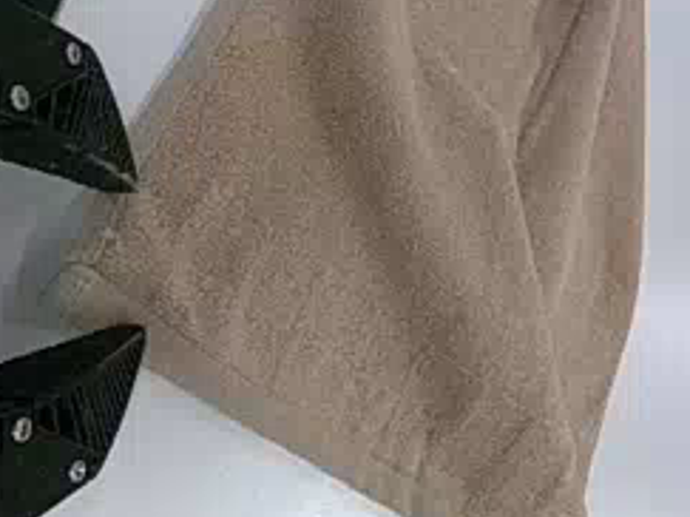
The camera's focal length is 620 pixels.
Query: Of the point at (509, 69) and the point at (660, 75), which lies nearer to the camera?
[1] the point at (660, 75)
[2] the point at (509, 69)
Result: [2] the point at (509, 69)
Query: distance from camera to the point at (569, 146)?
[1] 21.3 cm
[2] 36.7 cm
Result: [2] 36.7 cm
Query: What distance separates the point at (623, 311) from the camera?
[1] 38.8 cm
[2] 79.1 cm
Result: [1] 38.8 cm
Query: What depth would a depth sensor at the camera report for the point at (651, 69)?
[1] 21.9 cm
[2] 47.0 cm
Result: [2] 47.0 cm
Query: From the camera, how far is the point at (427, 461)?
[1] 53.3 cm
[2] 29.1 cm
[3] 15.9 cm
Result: [2] 29.1 cm
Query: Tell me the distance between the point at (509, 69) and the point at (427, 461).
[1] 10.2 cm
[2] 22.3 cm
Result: [2] 22.3 cm
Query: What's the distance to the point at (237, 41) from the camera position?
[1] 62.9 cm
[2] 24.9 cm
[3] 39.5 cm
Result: [2] 24.9 cm
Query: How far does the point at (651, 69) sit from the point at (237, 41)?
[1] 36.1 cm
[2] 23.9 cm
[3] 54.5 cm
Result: [1] 36.1 cm
